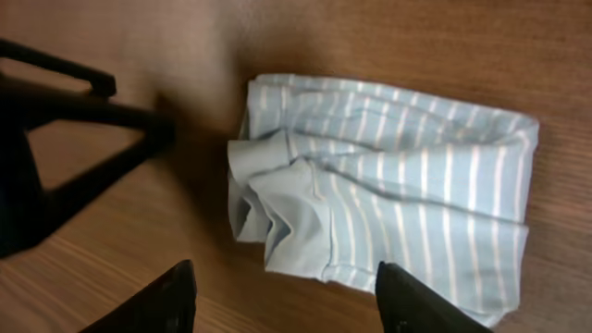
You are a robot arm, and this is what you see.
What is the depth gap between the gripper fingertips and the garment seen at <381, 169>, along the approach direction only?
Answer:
5.9 cm
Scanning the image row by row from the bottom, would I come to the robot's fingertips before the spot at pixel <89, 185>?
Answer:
Yes
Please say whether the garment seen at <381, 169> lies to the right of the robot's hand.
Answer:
Yes
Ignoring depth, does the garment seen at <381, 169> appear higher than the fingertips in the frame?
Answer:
Yes
